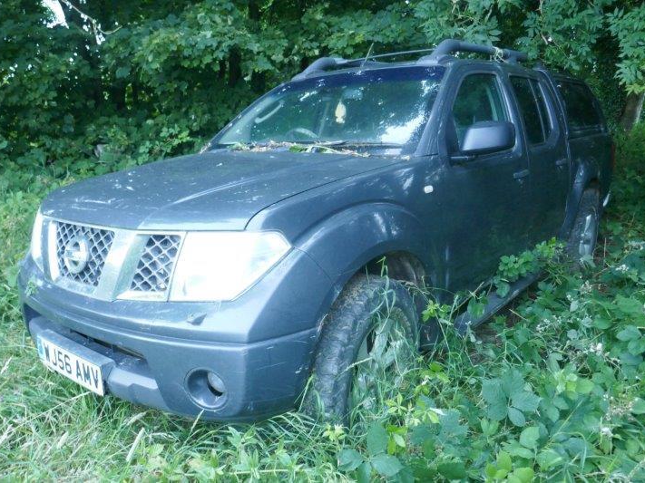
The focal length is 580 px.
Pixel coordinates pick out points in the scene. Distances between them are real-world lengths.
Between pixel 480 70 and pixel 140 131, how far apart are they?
15.8 feet

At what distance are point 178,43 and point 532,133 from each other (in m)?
3.68

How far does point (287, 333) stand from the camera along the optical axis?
1.93m

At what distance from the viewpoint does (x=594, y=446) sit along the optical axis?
6.35ft

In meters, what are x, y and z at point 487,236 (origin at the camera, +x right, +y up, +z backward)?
(0.90, 0.02, -3.15)

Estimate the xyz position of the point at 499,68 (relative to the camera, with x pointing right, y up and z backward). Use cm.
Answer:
(112, 110, -364)

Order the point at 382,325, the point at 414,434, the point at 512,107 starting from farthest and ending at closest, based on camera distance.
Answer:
the point at 512,107, the point at 382,325, the point at 414,434

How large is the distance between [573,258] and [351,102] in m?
2.25

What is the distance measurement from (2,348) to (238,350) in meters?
1.80

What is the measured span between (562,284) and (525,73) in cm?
148

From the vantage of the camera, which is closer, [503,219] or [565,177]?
[503,219]

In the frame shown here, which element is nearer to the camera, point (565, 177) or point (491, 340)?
point (491, 340)

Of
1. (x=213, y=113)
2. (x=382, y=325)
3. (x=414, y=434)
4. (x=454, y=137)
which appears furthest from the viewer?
(x=213, y=113)

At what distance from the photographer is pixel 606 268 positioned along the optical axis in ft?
13.9

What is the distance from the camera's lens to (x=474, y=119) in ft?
10.6

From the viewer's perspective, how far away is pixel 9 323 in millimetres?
3396

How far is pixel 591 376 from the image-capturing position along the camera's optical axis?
8.31ft

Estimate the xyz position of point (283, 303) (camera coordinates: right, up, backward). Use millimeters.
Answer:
(-130, -205, -1911)

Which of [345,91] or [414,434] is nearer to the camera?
[414,434]

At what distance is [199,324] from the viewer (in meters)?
1.88

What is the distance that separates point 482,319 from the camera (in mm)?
3056

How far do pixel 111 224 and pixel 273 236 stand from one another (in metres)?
0.63

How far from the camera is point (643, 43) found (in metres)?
4.06
